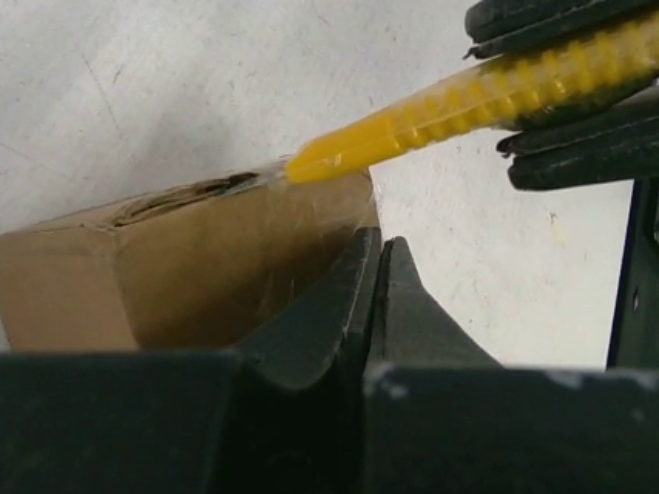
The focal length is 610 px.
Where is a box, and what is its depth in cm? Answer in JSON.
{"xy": [184, 267], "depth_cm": 11.1}
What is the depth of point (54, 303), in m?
0.123
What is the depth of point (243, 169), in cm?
20.9
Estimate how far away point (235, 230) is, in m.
0.121
